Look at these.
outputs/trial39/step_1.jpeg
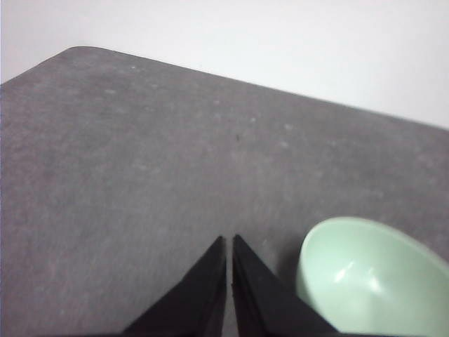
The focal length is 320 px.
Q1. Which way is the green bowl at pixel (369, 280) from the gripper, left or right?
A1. right

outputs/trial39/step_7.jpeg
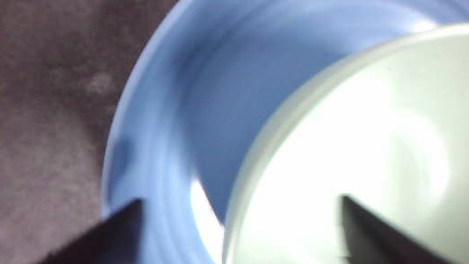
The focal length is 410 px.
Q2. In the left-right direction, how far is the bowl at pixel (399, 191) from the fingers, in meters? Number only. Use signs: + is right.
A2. 0.066

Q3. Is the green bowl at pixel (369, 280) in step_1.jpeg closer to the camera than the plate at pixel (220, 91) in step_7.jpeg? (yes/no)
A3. no

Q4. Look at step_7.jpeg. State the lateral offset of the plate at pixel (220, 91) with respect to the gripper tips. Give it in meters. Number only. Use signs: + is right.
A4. -0.010

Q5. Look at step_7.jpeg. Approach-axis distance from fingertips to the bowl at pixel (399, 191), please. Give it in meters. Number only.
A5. 0.048

